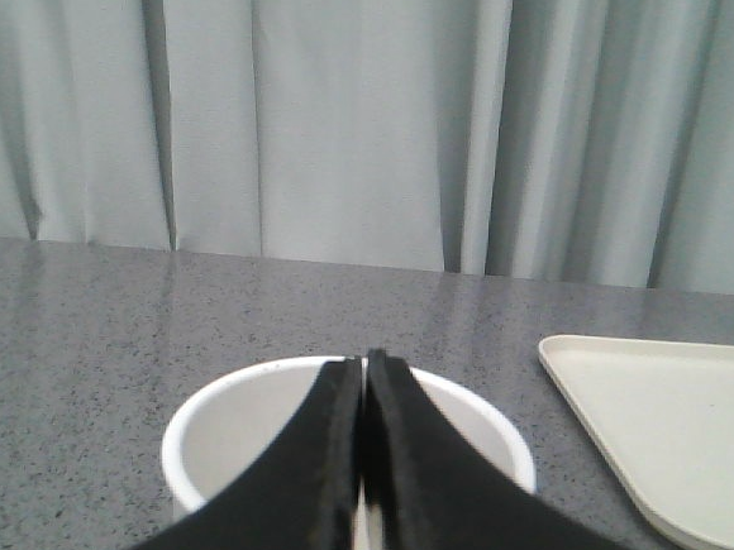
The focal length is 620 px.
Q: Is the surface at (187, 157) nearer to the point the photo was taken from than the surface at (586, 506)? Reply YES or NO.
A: NO
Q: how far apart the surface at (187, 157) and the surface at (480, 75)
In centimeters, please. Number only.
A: 28.9
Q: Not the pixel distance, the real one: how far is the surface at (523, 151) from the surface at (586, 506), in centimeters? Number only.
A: 41.3
